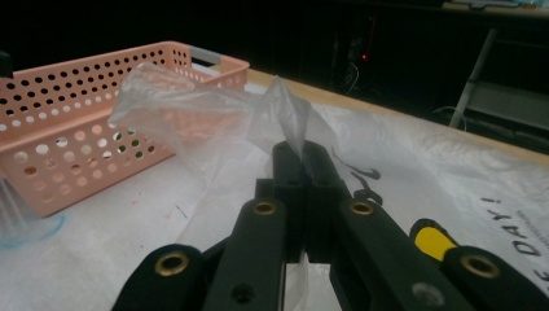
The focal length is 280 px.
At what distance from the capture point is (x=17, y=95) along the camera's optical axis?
370mm

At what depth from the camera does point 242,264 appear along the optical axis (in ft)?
0.175

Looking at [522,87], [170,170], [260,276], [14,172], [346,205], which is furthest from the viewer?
[522,87]

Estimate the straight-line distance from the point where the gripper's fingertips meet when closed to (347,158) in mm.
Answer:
229

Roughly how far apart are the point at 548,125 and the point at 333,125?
4.687 ft

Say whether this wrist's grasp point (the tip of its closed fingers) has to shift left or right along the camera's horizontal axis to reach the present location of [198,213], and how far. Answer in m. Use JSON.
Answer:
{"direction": "left", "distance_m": 0.080}

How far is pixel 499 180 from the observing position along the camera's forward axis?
281 mm

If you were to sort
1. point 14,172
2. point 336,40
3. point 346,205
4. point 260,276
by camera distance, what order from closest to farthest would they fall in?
point 260,276 → point 346,205 → point 14,172 → point 336,40

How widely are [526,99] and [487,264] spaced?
1663 mm

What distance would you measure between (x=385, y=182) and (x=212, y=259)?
26.2 centimetres

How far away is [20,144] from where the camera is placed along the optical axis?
22.3 cm

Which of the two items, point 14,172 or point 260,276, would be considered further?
point 14,172

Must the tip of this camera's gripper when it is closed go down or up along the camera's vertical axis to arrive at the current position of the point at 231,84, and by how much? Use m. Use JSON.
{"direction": "up", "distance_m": 0.099}

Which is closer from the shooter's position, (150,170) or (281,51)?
(150,170)

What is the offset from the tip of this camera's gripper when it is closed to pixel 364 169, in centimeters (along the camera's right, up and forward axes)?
(9.1, -0.9, 19.9)

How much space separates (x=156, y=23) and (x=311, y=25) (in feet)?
2.447

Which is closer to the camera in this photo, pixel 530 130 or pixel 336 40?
pixel 530 130

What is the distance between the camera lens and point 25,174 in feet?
0.774

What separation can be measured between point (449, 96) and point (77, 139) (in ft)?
5.669

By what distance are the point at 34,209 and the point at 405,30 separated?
1.858 m

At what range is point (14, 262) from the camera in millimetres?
226

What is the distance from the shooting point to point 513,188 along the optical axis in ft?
0.892

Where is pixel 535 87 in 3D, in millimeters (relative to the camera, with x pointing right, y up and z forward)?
(1157, 300, 1238)

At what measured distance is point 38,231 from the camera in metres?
0.252

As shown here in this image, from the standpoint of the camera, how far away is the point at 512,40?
1.229m

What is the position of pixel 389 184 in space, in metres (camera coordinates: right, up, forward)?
(0.118, -0.030, 0.288)

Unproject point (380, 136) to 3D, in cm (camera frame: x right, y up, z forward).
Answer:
(14.1, 2.5, 37.3)
